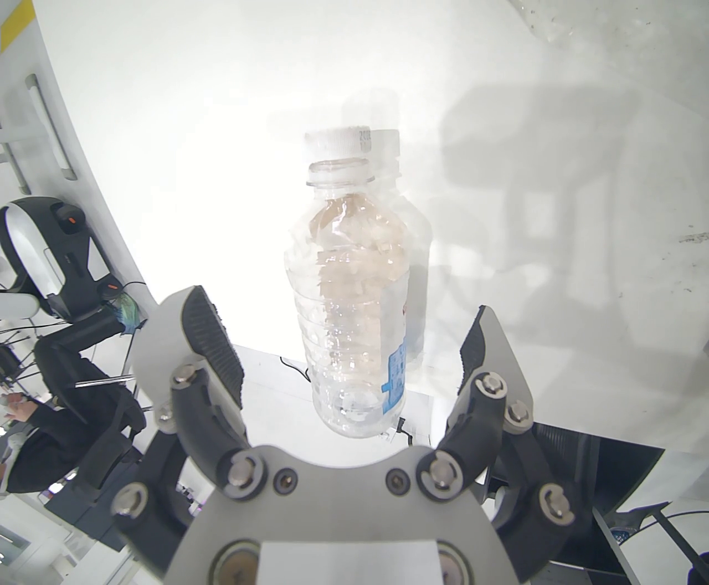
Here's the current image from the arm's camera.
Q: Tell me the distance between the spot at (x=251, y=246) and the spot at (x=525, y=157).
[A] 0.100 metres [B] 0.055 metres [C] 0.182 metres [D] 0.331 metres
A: [C] 0.182 metres
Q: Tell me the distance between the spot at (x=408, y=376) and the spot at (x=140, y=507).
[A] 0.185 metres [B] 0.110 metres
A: [A] 0.185 metres
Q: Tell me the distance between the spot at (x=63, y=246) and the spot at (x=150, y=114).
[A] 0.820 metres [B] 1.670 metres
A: [B] 1.670 metres
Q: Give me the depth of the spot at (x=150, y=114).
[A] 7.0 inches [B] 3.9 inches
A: [A] 7.0 inches
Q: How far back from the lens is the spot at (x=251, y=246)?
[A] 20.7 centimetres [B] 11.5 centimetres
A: [A] 20.7 centimetres
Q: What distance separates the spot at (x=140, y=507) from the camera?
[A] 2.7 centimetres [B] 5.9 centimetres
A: [B] 5.9 centimetres
